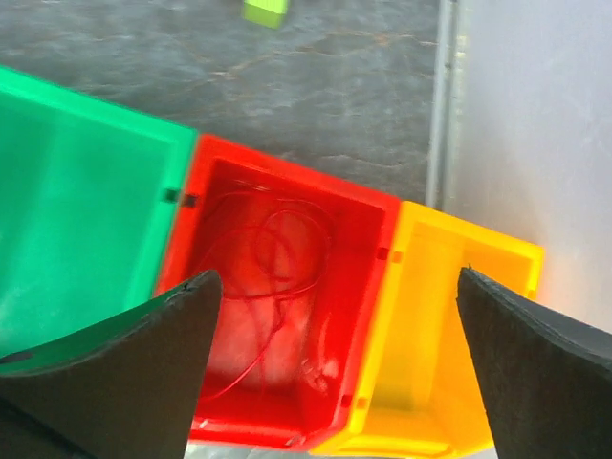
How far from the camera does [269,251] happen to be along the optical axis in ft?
0.99

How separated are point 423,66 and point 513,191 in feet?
0.41

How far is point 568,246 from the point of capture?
0.26 metres

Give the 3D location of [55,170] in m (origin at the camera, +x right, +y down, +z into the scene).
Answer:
(-0.152, -0.036, 0.264)

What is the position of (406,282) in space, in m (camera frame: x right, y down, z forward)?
(0.083, 0.043, 0.331)

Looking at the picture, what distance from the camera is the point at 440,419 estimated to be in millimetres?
317

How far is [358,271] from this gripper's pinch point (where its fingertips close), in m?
0.11

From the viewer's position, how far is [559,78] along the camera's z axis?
276 mm

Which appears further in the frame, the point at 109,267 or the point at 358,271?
the point at 109,267

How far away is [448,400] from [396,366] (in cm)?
4.7

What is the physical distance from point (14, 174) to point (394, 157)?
0.836 ft

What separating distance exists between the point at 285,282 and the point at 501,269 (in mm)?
161

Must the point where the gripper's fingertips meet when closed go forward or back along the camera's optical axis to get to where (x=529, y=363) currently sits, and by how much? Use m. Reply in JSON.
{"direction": "back", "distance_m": 0.059}

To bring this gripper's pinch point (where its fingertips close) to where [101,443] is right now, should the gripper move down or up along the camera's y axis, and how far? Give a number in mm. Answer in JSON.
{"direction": "down", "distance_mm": 23}

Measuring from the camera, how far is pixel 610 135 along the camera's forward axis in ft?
0.78

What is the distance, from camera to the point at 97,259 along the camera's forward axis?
0.27 m

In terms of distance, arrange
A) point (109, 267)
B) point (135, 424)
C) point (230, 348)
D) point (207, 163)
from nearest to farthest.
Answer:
point (135, 424) < point (207, 163) < point (109, 267) < point (230, 348)

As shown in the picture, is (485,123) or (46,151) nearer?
(46,151)

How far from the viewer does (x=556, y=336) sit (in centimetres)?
8.2

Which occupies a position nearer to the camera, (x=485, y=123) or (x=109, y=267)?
(x=109, y=267)

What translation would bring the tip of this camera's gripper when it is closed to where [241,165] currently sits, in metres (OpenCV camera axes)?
(-0.045, -0.051, 0.070)

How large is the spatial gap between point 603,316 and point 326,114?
230 millimetres

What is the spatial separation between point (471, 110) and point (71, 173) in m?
0.32

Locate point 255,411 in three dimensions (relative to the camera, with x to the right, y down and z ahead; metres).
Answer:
(-0.032, 0.120, 0.275)

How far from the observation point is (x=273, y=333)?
0.996ft

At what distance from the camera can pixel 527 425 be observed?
91 mm

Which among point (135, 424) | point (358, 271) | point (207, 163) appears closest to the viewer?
point (135, 424)
